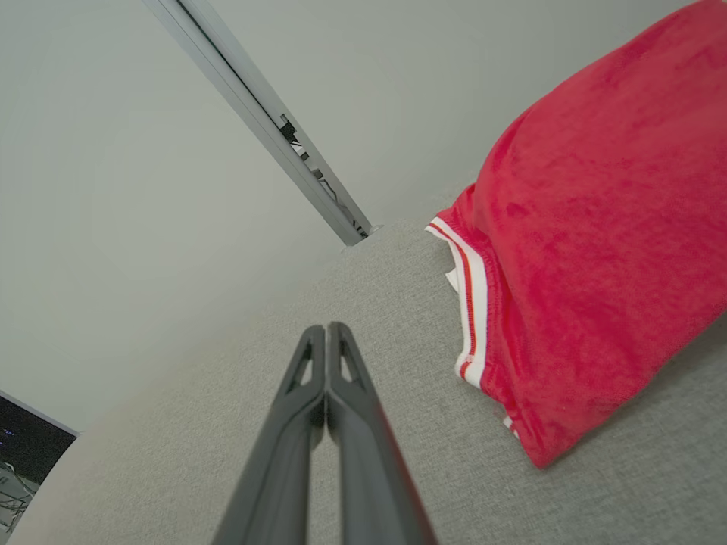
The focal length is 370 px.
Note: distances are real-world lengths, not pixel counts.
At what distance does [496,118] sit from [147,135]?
588 mm

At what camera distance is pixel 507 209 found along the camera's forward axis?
0.748 feet

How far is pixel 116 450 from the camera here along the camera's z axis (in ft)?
1.379

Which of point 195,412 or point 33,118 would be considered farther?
point 33,118

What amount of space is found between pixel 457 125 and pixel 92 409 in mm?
1106

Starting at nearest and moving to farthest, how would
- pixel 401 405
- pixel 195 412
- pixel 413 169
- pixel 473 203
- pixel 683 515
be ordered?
pixel 683 515 < pixel 401 405 < pixel 473 203 < pixel 195 412 < pixel 413 169

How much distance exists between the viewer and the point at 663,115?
0.653ft

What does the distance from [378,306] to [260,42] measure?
498 mm

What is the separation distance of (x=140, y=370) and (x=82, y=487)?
489 mm

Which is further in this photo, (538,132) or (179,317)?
(179,317)

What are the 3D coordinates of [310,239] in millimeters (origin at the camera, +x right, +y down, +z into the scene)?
(-107, -64, 732)

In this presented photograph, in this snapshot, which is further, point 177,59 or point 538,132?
point 177,59

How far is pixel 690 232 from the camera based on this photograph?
0.164 meters

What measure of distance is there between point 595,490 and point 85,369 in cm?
105.5

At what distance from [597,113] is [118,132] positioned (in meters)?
0.682

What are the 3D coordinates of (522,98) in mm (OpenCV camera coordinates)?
(253, -278, 649)

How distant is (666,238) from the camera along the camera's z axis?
0.167 meters

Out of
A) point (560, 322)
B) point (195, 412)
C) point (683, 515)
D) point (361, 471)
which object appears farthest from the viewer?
point (195, 412)

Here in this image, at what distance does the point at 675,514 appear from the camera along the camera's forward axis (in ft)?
0.425

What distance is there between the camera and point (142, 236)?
0.694 meters

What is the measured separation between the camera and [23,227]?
2.157 ft

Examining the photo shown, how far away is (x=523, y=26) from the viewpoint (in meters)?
0.601

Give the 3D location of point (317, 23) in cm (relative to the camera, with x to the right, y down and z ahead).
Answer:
(-7.0, -37.1, 57.8)
